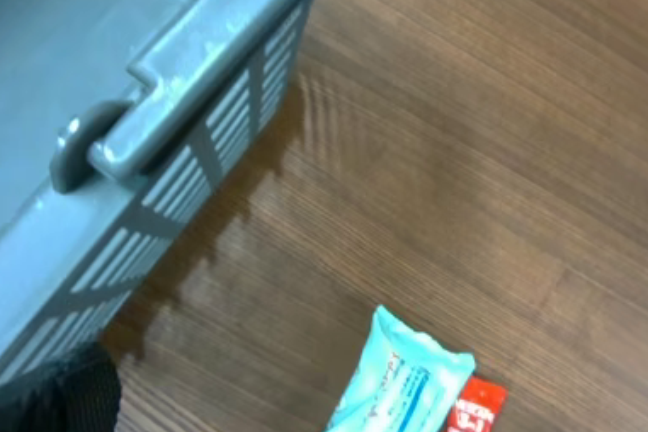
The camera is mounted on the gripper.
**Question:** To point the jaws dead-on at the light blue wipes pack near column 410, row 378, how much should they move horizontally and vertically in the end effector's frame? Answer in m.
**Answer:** right by 0.011 meters, down by 0.207 meters

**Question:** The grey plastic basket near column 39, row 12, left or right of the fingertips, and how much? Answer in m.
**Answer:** left by 0.235 meters

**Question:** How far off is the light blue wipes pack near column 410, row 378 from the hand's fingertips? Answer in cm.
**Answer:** 28.6 centimeters

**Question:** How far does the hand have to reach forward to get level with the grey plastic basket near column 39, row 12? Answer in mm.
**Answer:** 303 millimeters

